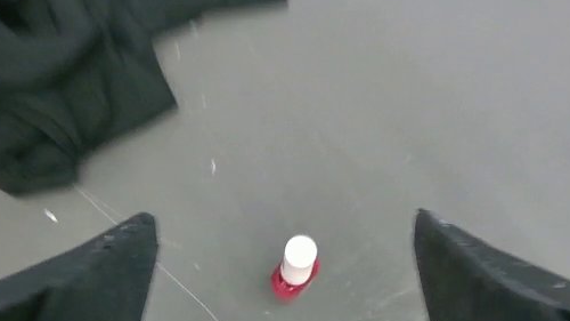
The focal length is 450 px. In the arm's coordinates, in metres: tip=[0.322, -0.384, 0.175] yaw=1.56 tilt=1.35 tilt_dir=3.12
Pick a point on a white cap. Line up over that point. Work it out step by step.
White cap: at (301, 249)
Spot straight below the gripper: (274, 305)
Error right in the image ≈ 0.010 m
Error up in the image ≈ 0.009 m
Image right, in the arm's axes = (cos(yaw), sin(yaw)) = (cos(1.56), sin(1.56)) = (0.011, 1.000)
Image up, in the arm's axes = (-sin(yaw), cos(yaw)) = (-1.000, 0.011)
Move = error right × image right + error up × image up = 0.010 × (0.011, 1.000) + 0.009 × (-1.000, 0.011) = (-0.009, 0.010) m
New position = tip + move = (0.322, -0.384) + (-0.009, 0.010) = (0.313, -0.374) m
Length of the move = √((-0.009)² + 0.010²) = 0.013 m
Lined up already (within 0.02 m)? 0.013 < 0.02, so yes
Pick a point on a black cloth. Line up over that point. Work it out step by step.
Black cloth: at (35, 62)
Spot straight below the gripper: (274, 305)
Error right in the image ≈ -0.152 m
Error up in the image ≈ 0.132 m
Image right, in the arm's axes = (cos(yaw), sin(yaw)) = (cos(1.56), sin(1.56)) = (0.011, 1.000)
Image up, in the arm's axes = (-sin(yaw), cos(yaw)) = (-1.000, 0.011)
Move = error right × image right + error up × image up = -0.152 × (0.011, 1.000) + 0.132 × (-1.000, 0.011) = (-0.134, -0.151) m
New position = tip + move = (0.322, -0.384) + (-0.134, -0.151) = (0.188, -0.535) m
Length of the move = √((-0.134)² + (-0.151)²) = 0.202 m
Lined up already (within 0.02 m)? 0.202 ≥ 0.02, so no
